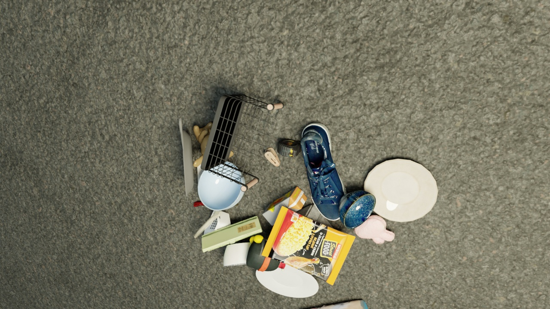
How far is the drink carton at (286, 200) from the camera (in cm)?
118.0
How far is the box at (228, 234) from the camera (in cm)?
121.9
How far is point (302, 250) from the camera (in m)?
1.10
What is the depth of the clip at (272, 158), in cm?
116.0
